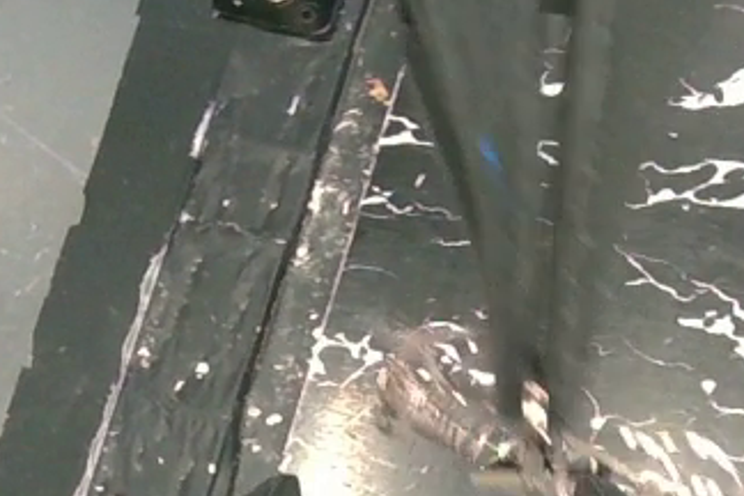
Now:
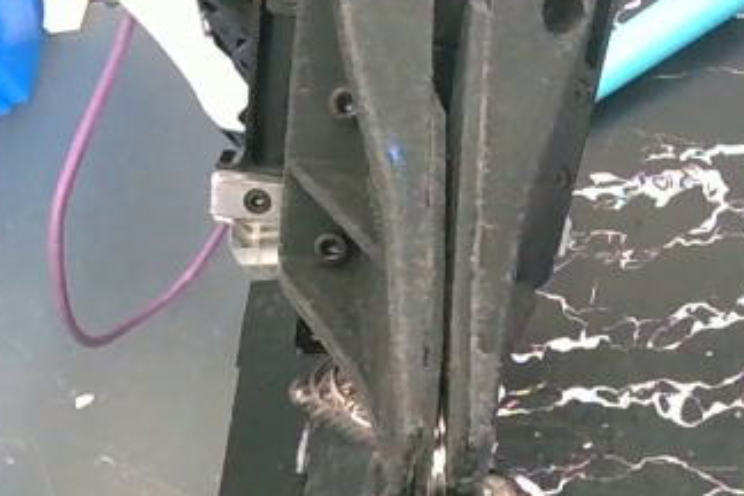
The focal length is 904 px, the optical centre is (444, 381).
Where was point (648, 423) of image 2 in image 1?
hidden
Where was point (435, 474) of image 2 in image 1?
moved
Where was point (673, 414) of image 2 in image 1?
hidden
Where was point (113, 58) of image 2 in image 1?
out of view
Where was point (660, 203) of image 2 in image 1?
out of view
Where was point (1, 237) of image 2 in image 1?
out of view
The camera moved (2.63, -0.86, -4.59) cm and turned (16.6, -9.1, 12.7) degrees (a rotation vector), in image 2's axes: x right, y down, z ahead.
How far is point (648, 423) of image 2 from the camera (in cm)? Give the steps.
Same point in image 1: hidden, so can't triangulate
Estimated depth ≈ 50.6 cm
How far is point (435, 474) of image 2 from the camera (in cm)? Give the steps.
Same point in image 1: it moved, so can't triangulate
Estimated depth ≈ 13.3 cm
